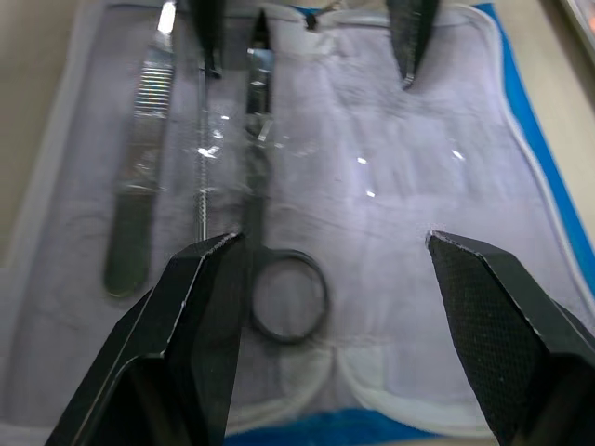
Need the closer of point (188,190) and point (312,70) to the camera. -> Point (188,190).
Determine whether point (210,305) is located at a distance greater than 6 cm from the camera. -> Yes.
Relative to the camera, is point (352,133) nearer than point (351,368)? -> No.
How far back from the lens is point (330,190)? -> 12.5 cm.
Quick one: depth of point (572,226)? -> 13.2 cm.
